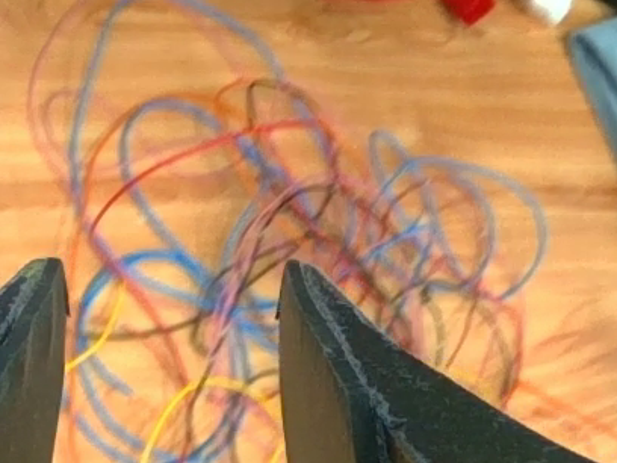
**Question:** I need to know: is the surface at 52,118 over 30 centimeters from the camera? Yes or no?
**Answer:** yes

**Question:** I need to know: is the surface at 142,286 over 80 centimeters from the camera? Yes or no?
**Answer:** no

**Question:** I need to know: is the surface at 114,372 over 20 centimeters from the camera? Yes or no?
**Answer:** yes

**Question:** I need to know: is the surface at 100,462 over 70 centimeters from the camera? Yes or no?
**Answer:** no

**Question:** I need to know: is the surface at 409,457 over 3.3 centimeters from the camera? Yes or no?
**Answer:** yes

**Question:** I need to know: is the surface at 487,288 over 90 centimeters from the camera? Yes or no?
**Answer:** no

